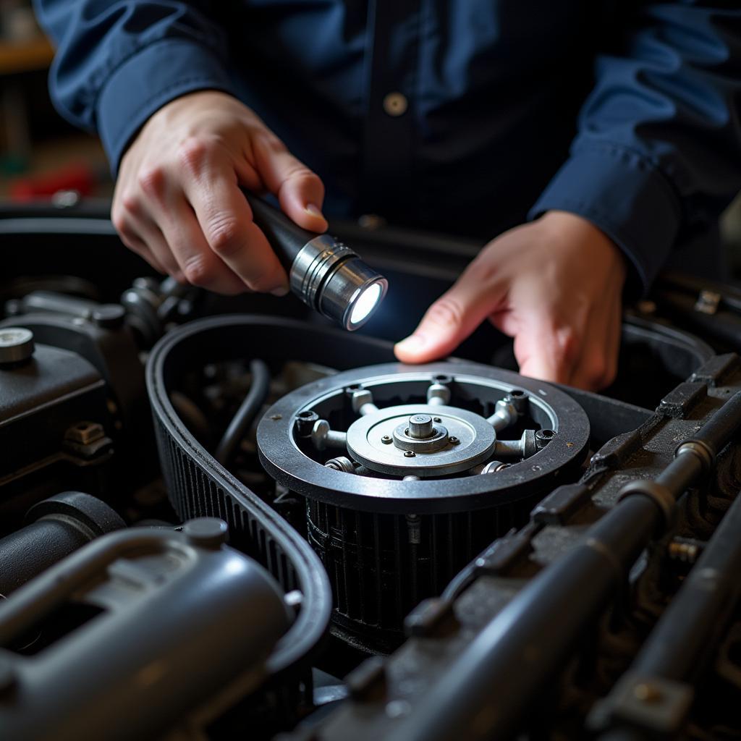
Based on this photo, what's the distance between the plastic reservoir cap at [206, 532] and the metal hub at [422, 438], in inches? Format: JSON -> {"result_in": 7.3}
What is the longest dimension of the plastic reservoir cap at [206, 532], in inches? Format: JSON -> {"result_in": 0.9}
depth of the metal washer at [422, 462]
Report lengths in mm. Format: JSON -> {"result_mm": 790}
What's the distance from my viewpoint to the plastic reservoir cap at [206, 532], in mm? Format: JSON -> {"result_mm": 671}
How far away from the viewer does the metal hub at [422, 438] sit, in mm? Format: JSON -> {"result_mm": 812}
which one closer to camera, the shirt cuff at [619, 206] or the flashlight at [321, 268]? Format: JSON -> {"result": "flashlight"}
